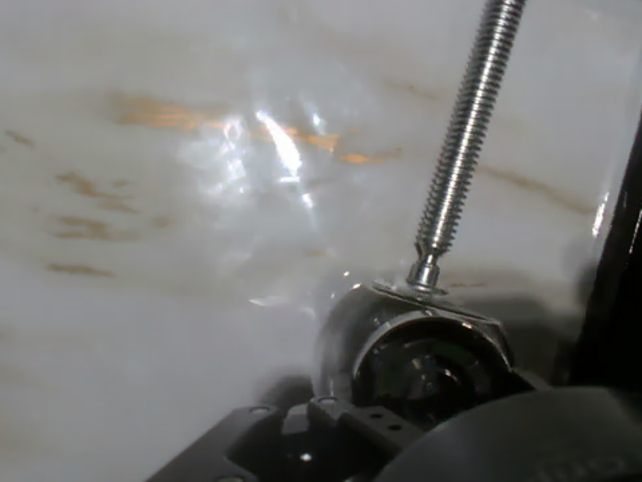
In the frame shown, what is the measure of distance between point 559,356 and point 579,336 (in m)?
0.013

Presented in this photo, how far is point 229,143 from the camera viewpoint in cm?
27.2

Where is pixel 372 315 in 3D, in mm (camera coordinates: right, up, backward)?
(18, -26, -211)

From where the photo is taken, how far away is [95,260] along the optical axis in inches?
10.69

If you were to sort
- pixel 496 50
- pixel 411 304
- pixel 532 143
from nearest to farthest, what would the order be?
pixel 411 304
pixel 496 50
pixel 532 143

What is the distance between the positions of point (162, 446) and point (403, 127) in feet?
0.590

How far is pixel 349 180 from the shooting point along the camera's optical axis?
0.274 m

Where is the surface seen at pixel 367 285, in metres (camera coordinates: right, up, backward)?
(0.021, -0.020, -0.270)

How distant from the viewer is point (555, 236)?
276mm

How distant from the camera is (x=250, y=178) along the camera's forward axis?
272mm

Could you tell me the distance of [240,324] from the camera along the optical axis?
0.897 ft

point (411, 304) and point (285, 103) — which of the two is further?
point (285, 103)

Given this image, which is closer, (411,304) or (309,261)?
(411,304)

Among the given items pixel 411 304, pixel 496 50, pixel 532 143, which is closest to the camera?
pixel 411 304

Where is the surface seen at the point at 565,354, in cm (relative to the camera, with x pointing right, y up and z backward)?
(11.2, -5.2, -27.8)

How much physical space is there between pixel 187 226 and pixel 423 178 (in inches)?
4.27

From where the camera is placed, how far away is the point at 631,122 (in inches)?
10.83

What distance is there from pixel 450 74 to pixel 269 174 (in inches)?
3.67

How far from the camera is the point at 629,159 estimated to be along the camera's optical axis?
0.902 feet

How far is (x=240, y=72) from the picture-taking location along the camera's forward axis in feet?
0.890

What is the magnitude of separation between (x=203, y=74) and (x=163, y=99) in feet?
0.069

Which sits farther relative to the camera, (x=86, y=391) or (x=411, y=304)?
(x=86, y=391)
